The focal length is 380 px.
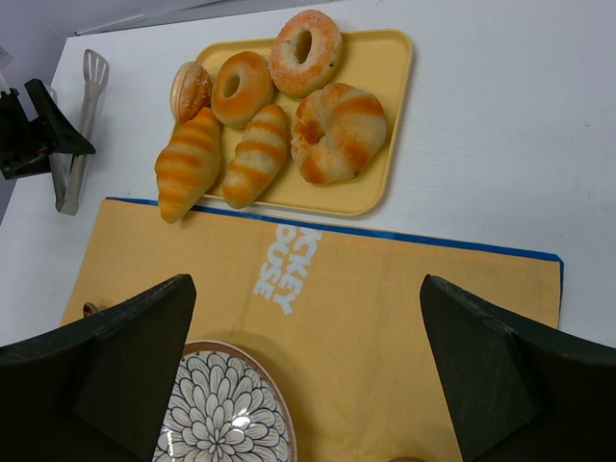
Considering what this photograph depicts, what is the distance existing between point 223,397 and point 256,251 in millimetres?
157

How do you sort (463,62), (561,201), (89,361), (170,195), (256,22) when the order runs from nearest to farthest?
1. (89,361)
2. (561,201)
3. (463,62)
4. (170,195)
5. (256,22)

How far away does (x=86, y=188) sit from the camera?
580 millimetres

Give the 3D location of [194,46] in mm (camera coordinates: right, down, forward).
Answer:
(-163, -272, 560)

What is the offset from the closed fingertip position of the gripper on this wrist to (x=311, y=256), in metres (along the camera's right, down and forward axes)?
(0.007, 0.008, 0.252)

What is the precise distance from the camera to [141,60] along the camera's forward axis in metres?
0.603

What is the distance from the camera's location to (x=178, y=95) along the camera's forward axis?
18.81 inches

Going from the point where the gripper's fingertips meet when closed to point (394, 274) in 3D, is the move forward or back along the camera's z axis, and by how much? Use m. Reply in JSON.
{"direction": "forward", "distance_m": 0.213}

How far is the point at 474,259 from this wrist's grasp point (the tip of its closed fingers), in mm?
242

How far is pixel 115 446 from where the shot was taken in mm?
90

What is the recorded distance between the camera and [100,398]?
83mm

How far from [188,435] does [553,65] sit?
0.519 metres

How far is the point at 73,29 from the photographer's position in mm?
708

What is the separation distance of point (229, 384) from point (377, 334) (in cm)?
16.5

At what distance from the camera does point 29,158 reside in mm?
507

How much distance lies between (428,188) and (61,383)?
13.84 inches

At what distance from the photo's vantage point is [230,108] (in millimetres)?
456

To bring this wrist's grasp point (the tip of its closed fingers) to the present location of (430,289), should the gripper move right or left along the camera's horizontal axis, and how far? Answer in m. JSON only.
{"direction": "right", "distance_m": 0.045}

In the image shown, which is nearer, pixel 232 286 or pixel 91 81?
pixel 232 286

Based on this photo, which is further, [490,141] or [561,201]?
[490,141]

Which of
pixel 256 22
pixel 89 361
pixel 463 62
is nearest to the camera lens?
pixel 89 361

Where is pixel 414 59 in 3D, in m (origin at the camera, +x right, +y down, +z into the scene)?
(0.120, -0.186, 0.411)

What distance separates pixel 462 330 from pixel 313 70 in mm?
378

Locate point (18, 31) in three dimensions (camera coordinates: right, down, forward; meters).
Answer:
(-0.509, -0.353, 0.669)

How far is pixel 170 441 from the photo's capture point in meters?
0.405

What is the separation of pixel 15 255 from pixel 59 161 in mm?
173

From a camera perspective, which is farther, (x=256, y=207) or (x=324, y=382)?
(x=256, y=207)
